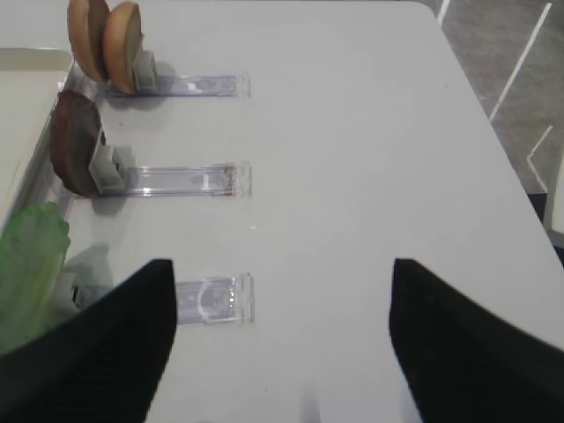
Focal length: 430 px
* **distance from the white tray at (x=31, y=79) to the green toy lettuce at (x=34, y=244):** 31.1 cm.
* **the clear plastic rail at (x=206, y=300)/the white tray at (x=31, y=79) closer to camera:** The clear plastic rail.
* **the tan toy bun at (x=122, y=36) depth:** 42.1 cm.
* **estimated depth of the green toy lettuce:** 28.2 cm.
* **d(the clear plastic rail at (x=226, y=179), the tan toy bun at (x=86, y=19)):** 20.1 cm.
